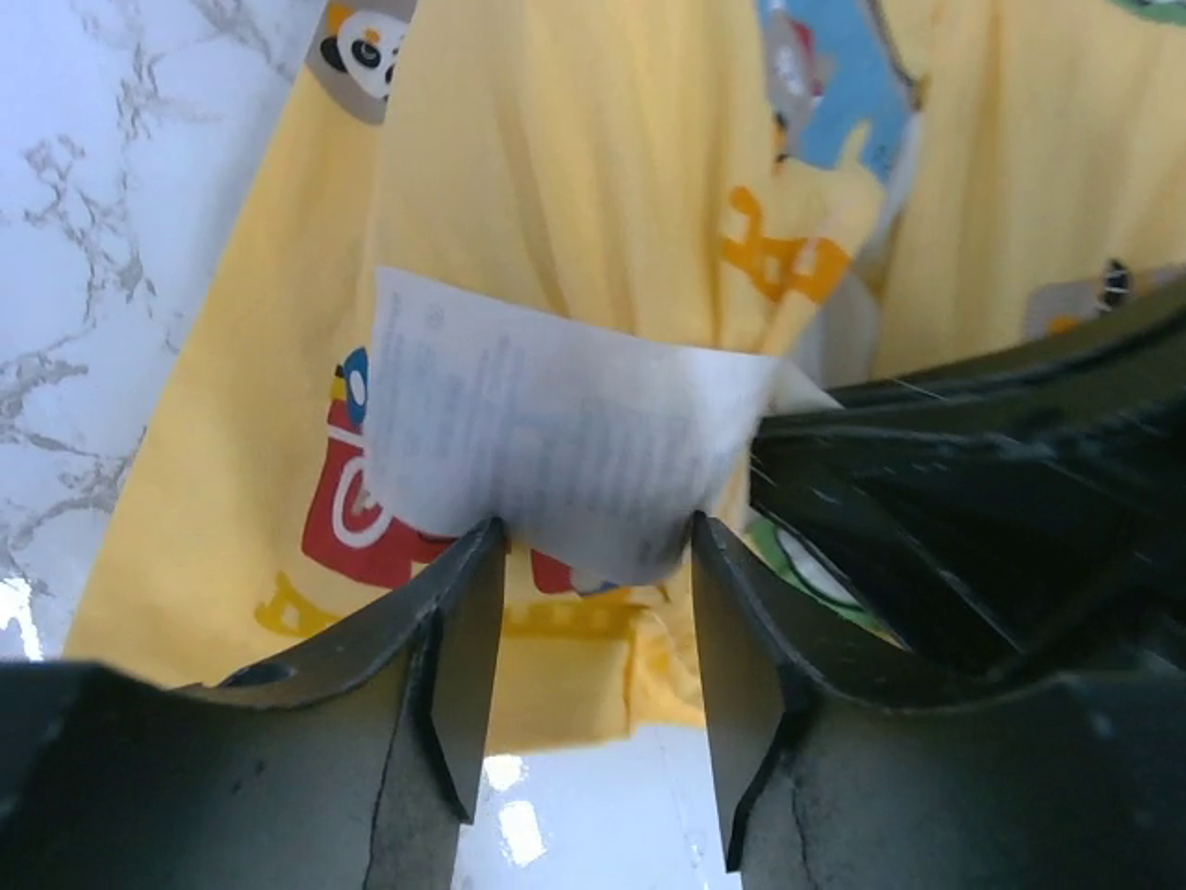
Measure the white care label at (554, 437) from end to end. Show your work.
Actual span ≈ 7.4 cm
Edge pixels: (369, 394), (726, 478)
Span in pixels = sqrt((726 - 369)^2 + (478 - 394)^2) = 367 px
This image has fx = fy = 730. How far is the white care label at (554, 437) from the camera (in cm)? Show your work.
Distance = focal length * actual span / span in pixels = 730 * 7.4 / 367 = 14.7 cm
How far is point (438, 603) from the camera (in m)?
0.102
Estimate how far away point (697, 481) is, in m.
0.145
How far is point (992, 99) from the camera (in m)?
0.173
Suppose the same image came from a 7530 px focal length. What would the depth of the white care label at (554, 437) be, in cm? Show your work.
Distance = focal length * actual span / span in pixels = 7530 * 7.4 / 367 = 151.8 cm
